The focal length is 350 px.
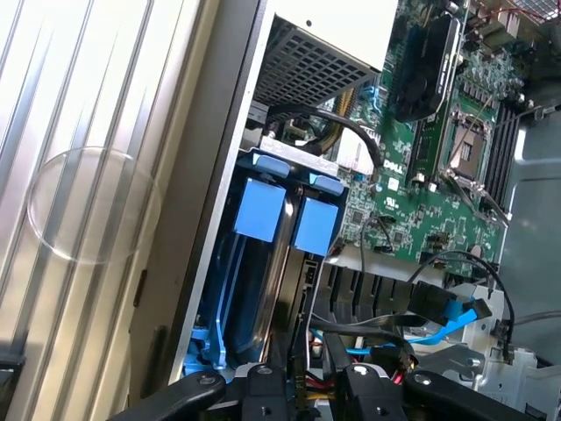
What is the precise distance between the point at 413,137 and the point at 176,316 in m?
0.33

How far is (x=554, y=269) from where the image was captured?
1.252 ft

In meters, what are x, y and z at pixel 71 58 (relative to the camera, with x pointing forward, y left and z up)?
(0.269, 0.164, 0.123)

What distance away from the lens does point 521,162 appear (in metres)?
0.45

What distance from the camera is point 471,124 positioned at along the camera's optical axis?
0.38m

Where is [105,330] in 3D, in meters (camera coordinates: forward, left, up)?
(0.283, 0.144, -0.096)

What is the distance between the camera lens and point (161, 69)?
0.30m

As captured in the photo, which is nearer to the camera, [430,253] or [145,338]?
[145,338]

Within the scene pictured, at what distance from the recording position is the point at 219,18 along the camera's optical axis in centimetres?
26.8

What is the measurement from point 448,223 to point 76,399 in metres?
0.41

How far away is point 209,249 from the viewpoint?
0.14 meters

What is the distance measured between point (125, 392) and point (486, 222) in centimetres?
44.2

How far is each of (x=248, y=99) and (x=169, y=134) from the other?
0.18m

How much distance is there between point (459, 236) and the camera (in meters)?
0.42

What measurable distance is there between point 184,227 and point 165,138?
0.16 metres

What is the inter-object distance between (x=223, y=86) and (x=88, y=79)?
0.541 ft

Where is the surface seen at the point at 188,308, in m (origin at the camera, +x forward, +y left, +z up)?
(0.136, 0.036, -0.037)

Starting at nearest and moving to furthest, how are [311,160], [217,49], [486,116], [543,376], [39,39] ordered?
[311,160] < [217,49] < [39,39] < [543,376] < [486,116]

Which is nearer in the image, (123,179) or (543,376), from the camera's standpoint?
(123,179)

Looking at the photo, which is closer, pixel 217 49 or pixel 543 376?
pixel 217 49

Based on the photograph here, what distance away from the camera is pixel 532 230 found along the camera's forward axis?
414mm

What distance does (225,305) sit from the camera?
0.18 meters

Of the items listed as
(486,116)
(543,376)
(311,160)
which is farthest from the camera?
(486,116)
